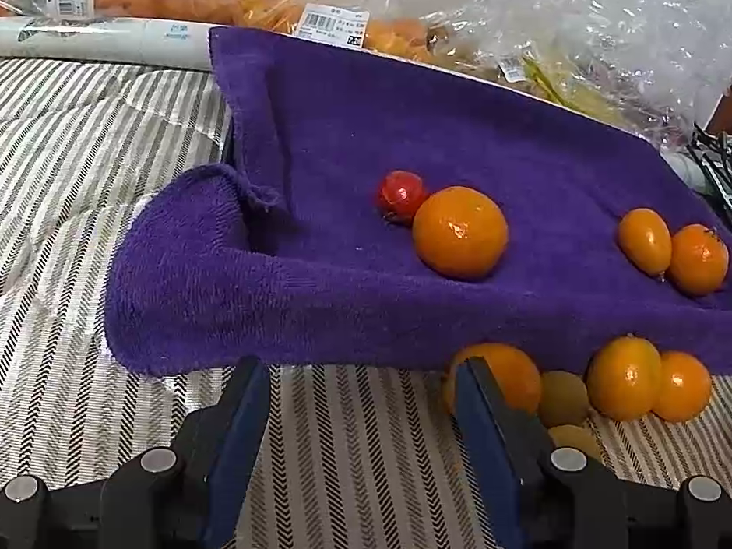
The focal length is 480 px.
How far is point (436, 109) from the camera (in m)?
0.313
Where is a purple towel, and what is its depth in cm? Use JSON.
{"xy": [448, 141], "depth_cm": 30.4}
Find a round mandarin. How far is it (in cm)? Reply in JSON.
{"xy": [459, 232], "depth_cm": 19.1}
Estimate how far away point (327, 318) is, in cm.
14.8
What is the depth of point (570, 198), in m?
0.299
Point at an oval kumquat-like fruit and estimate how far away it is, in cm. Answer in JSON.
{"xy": [645, 237], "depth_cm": 25.0}
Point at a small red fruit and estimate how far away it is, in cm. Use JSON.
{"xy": [399, 194], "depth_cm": 21.4}
